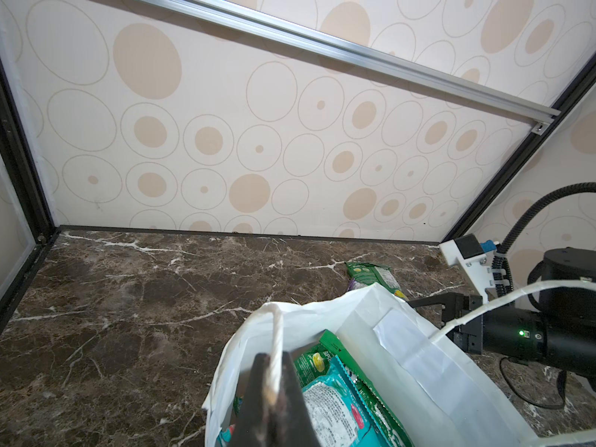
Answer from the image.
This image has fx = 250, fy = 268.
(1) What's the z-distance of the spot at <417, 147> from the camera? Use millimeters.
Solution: 698 millimeters from the camera.
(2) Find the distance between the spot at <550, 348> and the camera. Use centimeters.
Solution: Roughly 30.6 centimeters from the viewpoint.
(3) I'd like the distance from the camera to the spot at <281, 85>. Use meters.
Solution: It's about 0.493 meters away.
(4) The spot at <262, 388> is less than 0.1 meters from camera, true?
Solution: Yes.
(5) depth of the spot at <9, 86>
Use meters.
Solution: 0.346 meters, roughly.
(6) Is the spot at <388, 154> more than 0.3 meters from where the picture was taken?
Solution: Yes.
